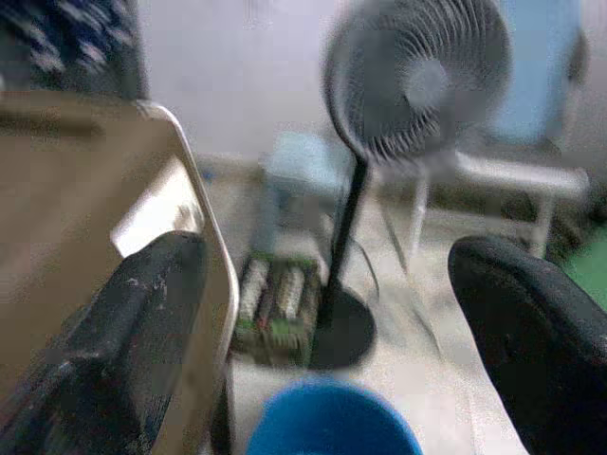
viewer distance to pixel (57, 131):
0.264 meters
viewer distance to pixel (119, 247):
0.208 meters
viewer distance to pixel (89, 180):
0.206 meters
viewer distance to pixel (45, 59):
0.761 meters
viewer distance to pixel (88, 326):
0.058 meters
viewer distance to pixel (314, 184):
1.055 meters
